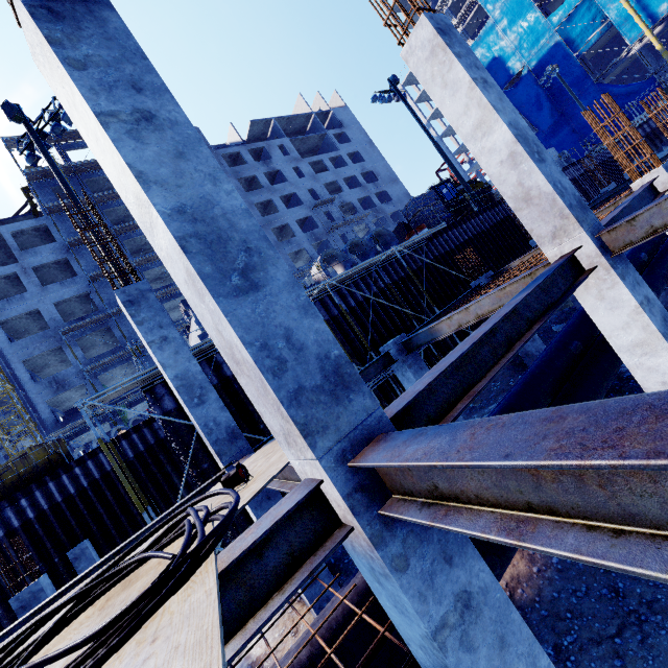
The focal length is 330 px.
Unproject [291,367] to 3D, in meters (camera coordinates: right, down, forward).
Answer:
(-0.28, 0.23, 2.23)

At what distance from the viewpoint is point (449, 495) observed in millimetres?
1730

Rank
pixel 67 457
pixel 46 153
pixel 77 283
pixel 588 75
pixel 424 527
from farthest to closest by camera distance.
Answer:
pixel 588 75 > pixel 77 283 > pixel 67 457 > pixel 46 153 > pixel 424 527

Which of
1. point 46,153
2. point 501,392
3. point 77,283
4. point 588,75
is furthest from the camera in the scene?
point 588,75

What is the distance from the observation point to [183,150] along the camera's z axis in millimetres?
2455

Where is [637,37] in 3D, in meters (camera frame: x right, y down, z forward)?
(33.62, -32.92, 37.03)

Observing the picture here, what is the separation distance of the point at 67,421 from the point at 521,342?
3530 centimetres

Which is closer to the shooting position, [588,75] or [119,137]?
[119,137]

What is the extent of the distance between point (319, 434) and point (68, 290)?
38.6 metres

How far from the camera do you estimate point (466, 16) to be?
4862cm

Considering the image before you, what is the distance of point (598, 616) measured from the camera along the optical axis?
5047 millimetres

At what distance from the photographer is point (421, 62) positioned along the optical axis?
527cm

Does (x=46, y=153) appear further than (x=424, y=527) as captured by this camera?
Yes

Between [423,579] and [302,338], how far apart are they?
5.67 feet

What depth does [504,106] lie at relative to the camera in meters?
5.00

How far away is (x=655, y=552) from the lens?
0.96m

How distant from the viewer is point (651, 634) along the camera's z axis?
4547mm

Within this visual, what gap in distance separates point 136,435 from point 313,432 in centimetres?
1769

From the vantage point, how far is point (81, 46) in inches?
94.7

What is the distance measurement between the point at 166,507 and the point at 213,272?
58.2 ft

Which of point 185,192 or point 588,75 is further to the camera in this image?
point 588,75

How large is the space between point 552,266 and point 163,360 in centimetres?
680

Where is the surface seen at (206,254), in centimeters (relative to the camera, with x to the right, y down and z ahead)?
(-86, -54, 226)
